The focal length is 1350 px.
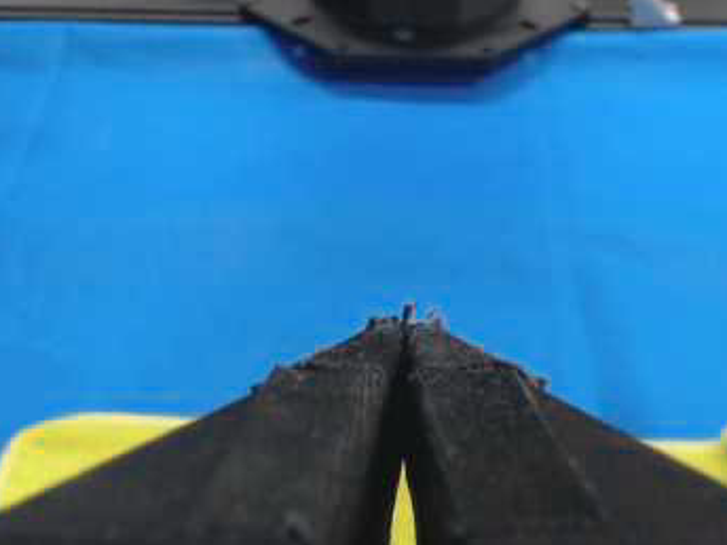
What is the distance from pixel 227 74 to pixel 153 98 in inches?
1.78

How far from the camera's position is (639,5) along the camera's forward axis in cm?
80.3

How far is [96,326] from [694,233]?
287 mm

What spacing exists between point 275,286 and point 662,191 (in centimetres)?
20.7

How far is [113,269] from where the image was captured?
62.2 centimetres

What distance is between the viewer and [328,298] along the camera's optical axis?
1.967 feet

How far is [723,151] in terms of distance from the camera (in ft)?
2.302

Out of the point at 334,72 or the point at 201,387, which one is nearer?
the point at 201,387

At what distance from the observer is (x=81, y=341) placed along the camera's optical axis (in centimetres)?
57.2

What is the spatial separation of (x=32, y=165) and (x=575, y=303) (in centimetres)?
28.9

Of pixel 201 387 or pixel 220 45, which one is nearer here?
pixel 201 387

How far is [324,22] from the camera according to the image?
2.504 feet

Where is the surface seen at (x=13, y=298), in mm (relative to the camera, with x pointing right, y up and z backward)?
(-156, -12, -603)

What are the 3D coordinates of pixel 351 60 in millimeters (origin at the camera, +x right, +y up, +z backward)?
(-6, 117, -743)

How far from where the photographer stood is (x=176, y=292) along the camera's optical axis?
1.989 feet

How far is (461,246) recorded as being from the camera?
638 mm

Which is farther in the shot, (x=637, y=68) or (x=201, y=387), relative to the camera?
(x=637, y=68)

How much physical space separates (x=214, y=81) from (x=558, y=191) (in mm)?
211

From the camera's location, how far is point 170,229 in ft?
2.131

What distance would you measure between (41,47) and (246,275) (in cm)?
24.9

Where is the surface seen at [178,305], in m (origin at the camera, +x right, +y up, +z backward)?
(-0.082, -0.015, -0.597)
